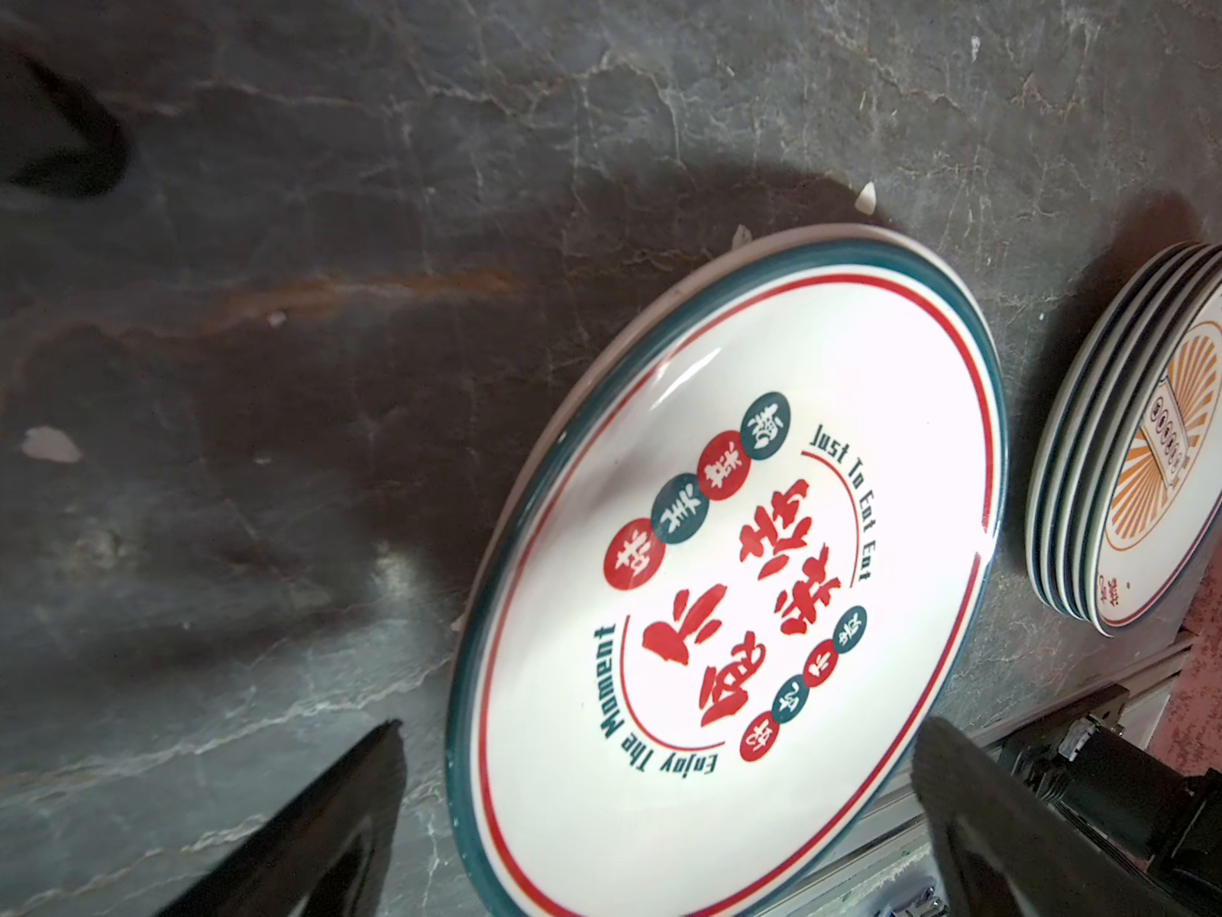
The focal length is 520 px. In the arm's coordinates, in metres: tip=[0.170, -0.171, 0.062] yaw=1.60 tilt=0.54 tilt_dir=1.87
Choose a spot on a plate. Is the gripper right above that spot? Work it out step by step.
Plate: pixel (734, 578)
Spot straight below the gripper: (578, 636)
Offset right in the picture ≈ 0.052 m
Offset up in the picture ≈ -0.005 m (measured in the arm's xy plane; from this camera angle, the point appears above the landing spot)
Picture right, in the arm's axes = (cos(yaw), sin(yaw)) = (cos(1.60), sin(1.60)) = (-0.029, 1.000)
Picture up, in the arm's axes = (-sin(yaw), cos(yaw)) = (-1.000, -0.029)
Move = offset right × picture right + offset up × picture up = 0.052 × (-0.029, 1.000) + (-0.005) × (-1.000, -0.029) = (0.003, 0.052) m
Goal = tip + move = (0.170, -0.171) + (0.003, 0.052) = (0.173, -0.119) m
Length of the move = √(0.003² + 0.052²) = 0.052 m
Lined up (within 0.02 m)? 0.052 ≥ 0.02, so no
